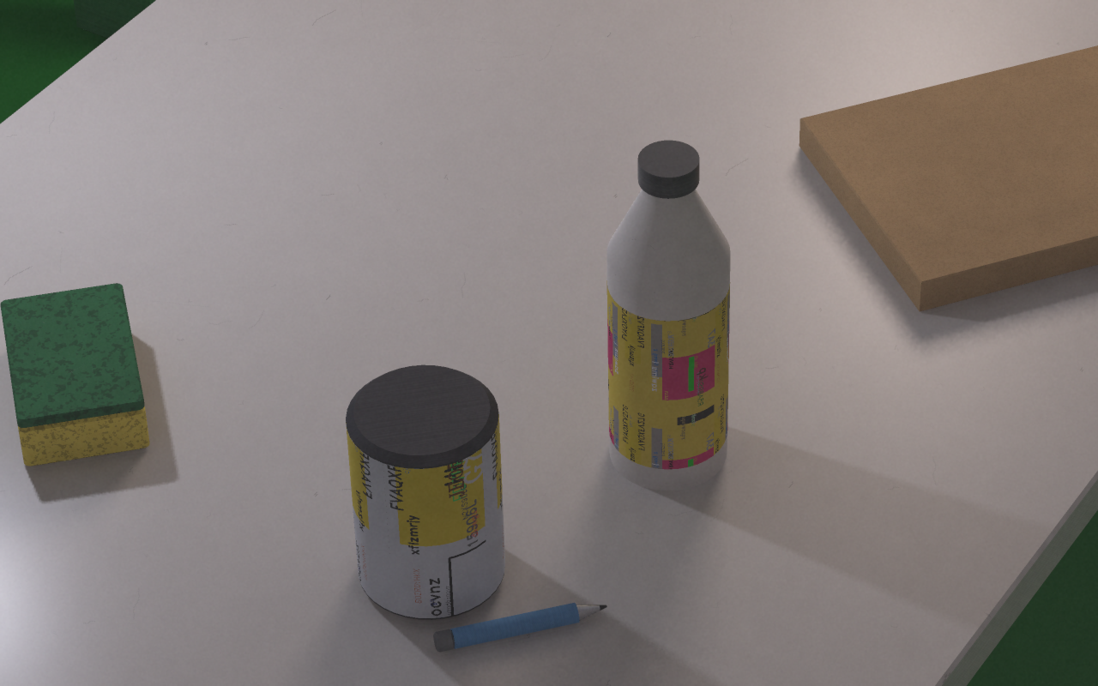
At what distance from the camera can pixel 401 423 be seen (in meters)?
1.61

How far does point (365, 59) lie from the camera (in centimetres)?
202.7

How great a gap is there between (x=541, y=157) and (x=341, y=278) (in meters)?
0.15

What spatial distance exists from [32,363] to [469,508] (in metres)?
0.29

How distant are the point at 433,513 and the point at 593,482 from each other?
0.15 metres

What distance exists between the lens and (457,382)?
5.346 ft

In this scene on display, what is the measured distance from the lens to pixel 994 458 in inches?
68.60

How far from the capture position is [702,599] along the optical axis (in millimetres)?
1668

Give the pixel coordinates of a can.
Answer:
[426, 491]

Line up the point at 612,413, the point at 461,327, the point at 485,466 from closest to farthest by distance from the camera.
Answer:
the point at 485,466
the point at 612,413
the point at 461,327

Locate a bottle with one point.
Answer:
(668, 328)

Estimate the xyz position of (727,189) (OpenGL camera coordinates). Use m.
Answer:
(0.103, 0.088, -1.922)

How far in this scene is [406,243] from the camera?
189.0 centimetres

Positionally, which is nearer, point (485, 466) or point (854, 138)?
point (485, 466)

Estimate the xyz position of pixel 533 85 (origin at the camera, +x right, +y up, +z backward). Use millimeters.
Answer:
(-9, 154, -2003)

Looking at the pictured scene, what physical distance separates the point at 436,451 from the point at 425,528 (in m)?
0.04

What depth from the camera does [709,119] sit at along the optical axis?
1973 mm

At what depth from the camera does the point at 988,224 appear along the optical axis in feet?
6.09

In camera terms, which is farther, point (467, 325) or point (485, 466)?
point (467, 325)
